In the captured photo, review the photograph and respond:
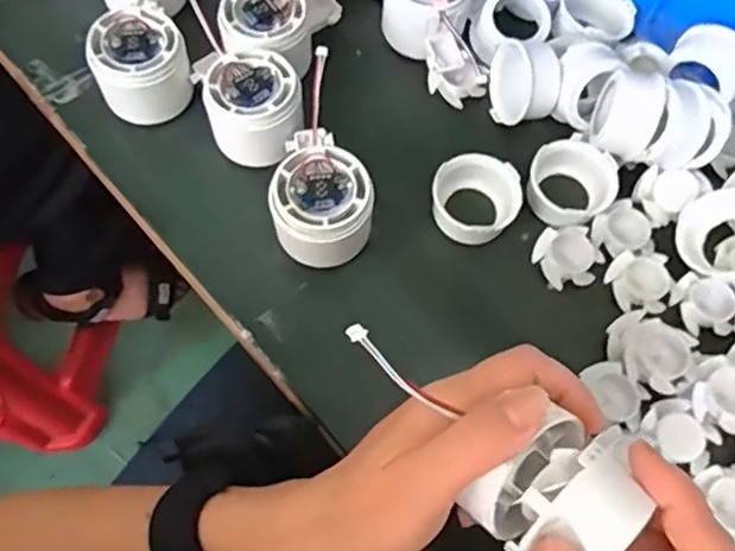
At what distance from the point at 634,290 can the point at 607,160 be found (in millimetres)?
85

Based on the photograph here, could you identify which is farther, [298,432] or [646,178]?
[646,178]

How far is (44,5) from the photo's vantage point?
51.3 cm

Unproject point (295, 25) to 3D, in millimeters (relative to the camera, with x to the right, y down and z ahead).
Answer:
(-46, -159, 426)

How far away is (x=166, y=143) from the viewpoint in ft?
1.453

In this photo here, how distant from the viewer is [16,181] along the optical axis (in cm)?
62.7

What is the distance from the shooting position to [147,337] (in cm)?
108.5

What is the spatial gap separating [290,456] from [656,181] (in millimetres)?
285

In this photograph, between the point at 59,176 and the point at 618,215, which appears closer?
the point at 618,215

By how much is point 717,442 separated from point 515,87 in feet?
0.808

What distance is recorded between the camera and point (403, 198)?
43.5 centimetres

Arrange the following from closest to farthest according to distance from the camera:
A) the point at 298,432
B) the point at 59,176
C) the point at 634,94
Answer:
the point at 298,432
the point at 634,94
the point at 59,176

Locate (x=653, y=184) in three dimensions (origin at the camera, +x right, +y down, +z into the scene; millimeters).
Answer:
(182, -58, 427)

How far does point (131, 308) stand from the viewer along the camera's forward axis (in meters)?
0.954

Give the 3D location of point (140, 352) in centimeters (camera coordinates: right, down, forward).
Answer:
(-37.0, 12.5, 109.4)

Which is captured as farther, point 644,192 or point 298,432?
point 644,192

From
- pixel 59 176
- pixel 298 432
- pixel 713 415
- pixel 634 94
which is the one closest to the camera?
pixel 298 432

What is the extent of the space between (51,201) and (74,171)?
3.7cm

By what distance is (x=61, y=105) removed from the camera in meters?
0.446

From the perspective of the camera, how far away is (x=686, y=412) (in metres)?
0.378

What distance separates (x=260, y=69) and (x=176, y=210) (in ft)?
0.340

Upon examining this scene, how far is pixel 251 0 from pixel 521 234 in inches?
9.05

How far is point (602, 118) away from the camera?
42.5 cm
